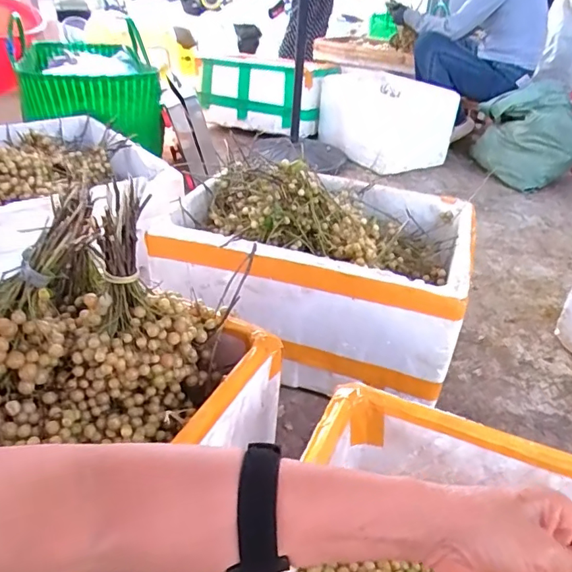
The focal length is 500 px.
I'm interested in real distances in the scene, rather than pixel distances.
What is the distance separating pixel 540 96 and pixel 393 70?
21.89 inches

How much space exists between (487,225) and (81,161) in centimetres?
120.2

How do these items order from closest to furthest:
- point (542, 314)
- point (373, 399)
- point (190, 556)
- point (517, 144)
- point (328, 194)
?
point (190, 556) < point (373, 399) < point (328, 194) < point (542, 314) < point (517, 144)

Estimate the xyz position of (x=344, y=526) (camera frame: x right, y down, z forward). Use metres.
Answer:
(0.034, 0.137, 0.284)

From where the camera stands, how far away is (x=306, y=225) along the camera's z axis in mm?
950

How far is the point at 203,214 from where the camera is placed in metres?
0.988

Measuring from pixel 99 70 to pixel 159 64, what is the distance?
1.210 ft

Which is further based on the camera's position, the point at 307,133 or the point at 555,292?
the point at 307,133

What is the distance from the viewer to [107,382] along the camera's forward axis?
1.923 ft

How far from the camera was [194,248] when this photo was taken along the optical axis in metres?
0.894

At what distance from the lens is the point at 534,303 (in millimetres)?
1270

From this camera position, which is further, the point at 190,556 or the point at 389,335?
the point at 389,335

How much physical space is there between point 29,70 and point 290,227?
0.931 meters

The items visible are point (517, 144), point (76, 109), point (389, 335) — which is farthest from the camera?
point (517, 144)

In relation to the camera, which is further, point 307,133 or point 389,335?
point 307,133

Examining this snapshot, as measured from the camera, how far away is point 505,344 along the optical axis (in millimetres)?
1137

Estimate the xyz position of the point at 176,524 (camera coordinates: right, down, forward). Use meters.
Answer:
(-0.058, 0.128, 0.267)

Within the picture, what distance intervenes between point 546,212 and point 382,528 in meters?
1.715

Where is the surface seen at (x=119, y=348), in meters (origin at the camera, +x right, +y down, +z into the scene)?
(-0.194, 0.073, 0.580)

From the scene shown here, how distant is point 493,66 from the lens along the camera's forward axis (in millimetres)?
1862

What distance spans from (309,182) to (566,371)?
683mm

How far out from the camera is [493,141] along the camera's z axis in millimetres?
1935

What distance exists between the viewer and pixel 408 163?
1919 millimetres
